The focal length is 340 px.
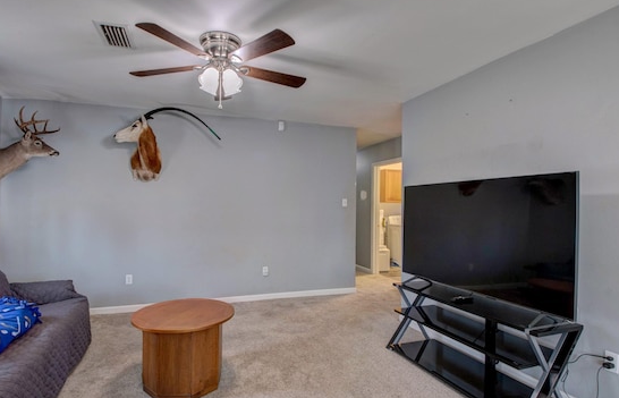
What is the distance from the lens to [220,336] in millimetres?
2420

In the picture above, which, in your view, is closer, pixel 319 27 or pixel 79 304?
pixel 319 27

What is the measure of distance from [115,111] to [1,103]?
44.3 inches

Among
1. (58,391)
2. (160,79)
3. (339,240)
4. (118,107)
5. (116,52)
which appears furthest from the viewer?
(339,240)

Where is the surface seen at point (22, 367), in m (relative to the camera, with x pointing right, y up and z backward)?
(-1.57, -0.92, -1.74)

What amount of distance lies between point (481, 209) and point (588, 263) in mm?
683

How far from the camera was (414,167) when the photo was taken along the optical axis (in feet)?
12.1

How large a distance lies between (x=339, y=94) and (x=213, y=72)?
164cm

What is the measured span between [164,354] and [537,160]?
2923 millimetres

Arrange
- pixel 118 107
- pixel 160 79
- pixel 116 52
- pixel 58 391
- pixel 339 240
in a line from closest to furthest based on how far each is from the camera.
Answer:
pixel 58 391, pixel 116 52, pixel 160 79, pixel 118 107, pixel 339 240

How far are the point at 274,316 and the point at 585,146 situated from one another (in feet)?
10.4

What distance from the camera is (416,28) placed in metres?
2.32

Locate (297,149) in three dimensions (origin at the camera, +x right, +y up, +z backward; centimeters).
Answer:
(-18, 70, -480)

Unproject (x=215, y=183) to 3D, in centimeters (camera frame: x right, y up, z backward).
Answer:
(-123, 20, -435)

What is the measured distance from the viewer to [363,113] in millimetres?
4338

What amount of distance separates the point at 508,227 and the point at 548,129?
78cm

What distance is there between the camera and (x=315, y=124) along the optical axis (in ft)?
16.0

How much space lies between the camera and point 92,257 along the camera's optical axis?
3806 millimetres

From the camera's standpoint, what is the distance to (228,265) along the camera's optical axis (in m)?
4.38

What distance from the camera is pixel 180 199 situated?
4178mm

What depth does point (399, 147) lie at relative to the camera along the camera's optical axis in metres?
5.67

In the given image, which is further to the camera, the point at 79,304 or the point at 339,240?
the point at 339,240

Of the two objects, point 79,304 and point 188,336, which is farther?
point 79,304
